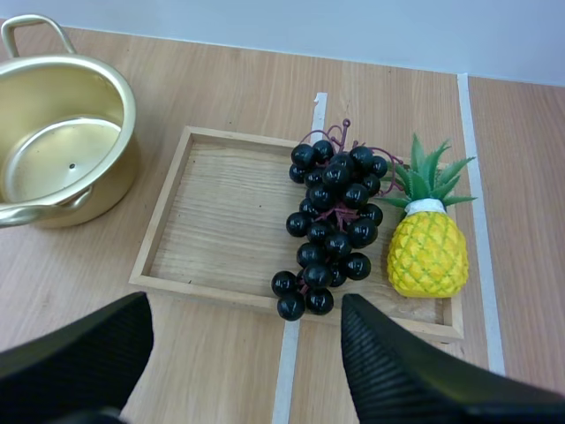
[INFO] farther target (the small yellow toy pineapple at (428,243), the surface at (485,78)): surface at (485,78)
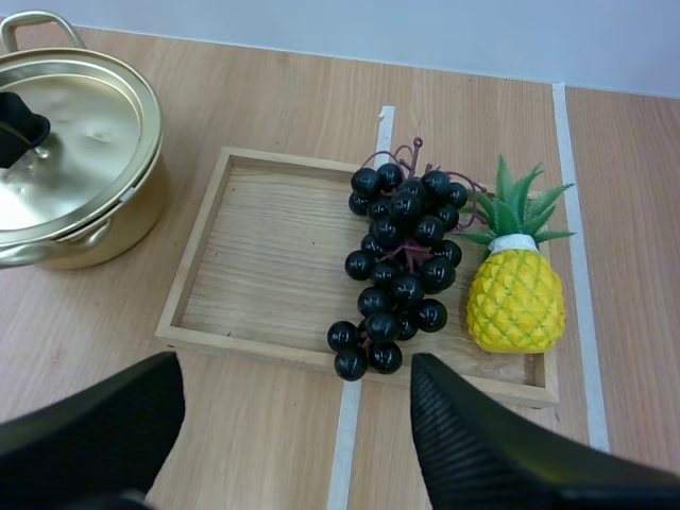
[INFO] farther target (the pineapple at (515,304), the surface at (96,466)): pineapple at (515,304)
